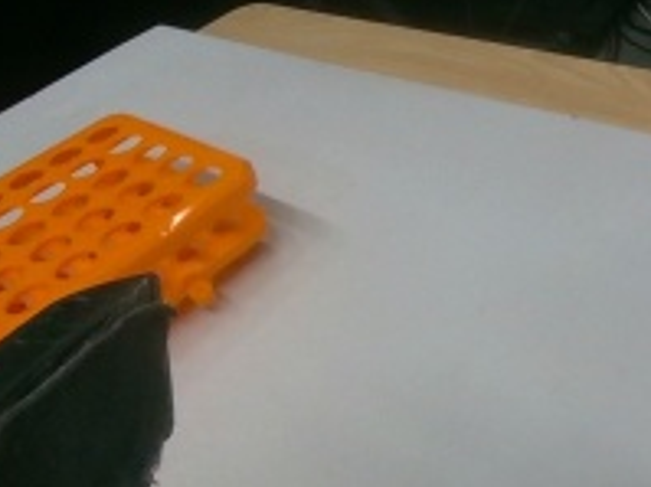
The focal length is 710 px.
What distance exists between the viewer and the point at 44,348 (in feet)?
0.237

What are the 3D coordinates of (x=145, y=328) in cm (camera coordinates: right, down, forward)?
(-1.9, 0.9, 8.1)

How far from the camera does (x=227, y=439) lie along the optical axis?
28.1cm

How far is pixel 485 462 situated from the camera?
241 millimetres

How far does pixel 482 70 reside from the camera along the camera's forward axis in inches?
19.43

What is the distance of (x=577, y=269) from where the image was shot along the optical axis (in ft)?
0.979

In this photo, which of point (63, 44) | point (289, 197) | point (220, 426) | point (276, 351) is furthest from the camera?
point (63, 44)

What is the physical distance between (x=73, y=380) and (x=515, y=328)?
0.237 m

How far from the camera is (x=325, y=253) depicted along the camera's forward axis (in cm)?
35.3

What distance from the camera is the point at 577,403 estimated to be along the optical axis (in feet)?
0.815

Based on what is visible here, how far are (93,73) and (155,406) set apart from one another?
0.558 meters

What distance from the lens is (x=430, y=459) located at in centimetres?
24.9

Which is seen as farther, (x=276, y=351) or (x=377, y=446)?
(x=276, y=351)

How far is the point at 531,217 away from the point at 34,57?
3.455ft

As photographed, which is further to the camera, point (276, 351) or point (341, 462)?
point (276, 351)

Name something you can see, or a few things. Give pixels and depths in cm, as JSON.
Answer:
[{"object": "white table", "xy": [528, 315], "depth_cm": 28.7}]

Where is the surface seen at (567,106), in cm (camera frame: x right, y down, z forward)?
(15.3, -8.7, 43.5)

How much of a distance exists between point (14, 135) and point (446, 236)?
349mm
